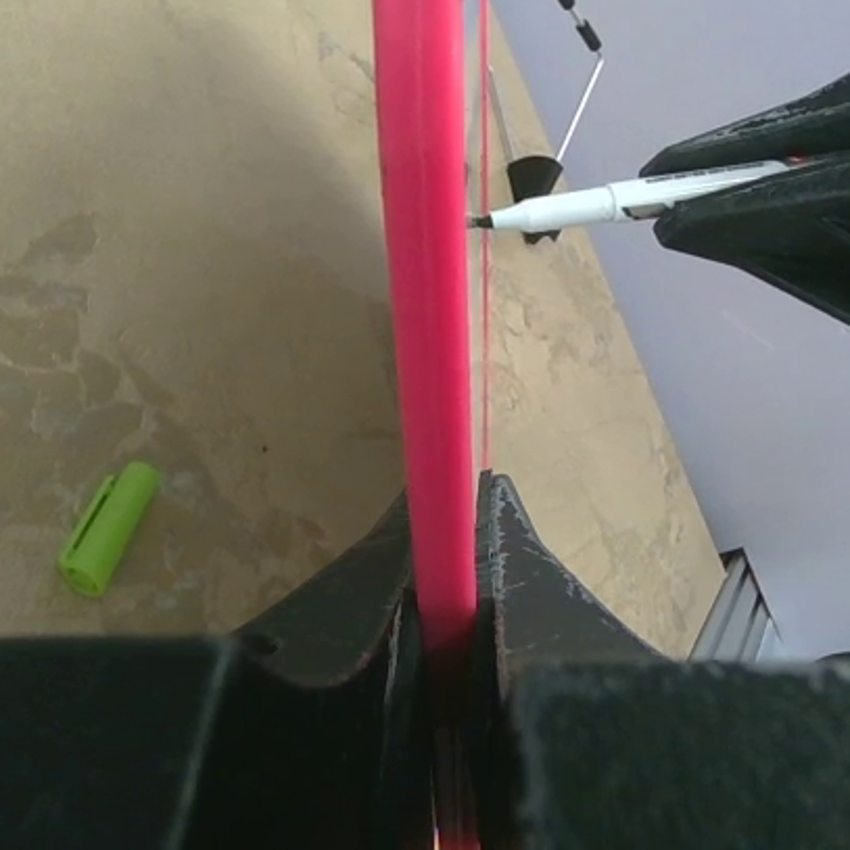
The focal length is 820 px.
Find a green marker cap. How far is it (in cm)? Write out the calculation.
Location: (90, 556)
Endpoints: (74, 587), (138, 463)
Span in the image = sqrt((138 - 74)**2 + (587 - 463)**2) = 140 px
Real span ~ 4.1 cm
Depth = focal length * real span / span in the image = 820 * 4.1 / 140 = 24.0 cm
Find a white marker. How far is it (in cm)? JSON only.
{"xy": [638, 197], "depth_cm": 19.2}
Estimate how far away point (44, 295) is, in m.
0.253
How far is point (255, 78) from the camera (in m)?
0.391
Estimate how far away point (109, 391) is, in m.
0.260
